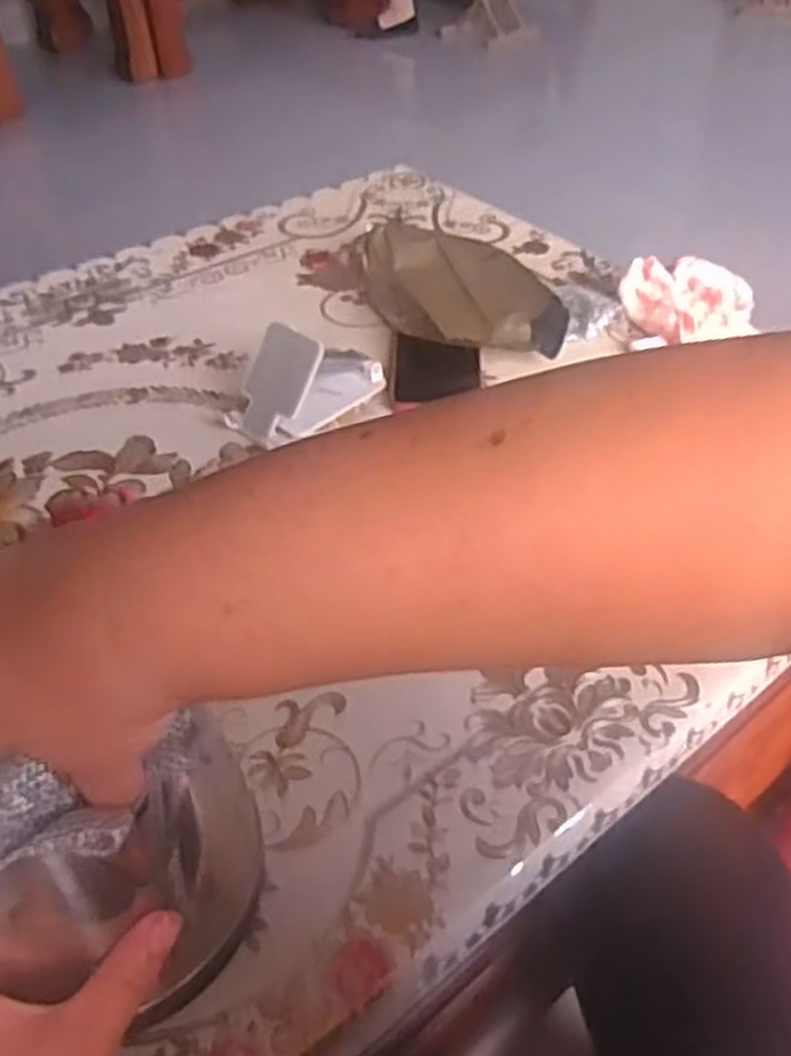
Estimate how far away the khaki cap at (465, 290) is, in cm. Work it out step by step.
Endpoints: (363, 269), (568, 314)
True size ≈ 19.7 cm
Size in the image = √((568 − 363)² + (314 − 269)²) = 210 px
Focal length ≈ 910 px
Distance from the camera = focal length × true size / size in the image = 910 × 19.7 / 210 = 85.4 cm
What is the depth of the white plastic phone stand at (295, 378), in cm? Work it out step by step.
Endpoints: (263, 335), (381, 391)
True size ≈ 10.8 cm
Size in the image = √((381 − 263)² + (391 − 335)²) = 131 px
Distance from the camera = focal length × true size / size in the image = 910 × 10.8 / 131 = 75.0 cm
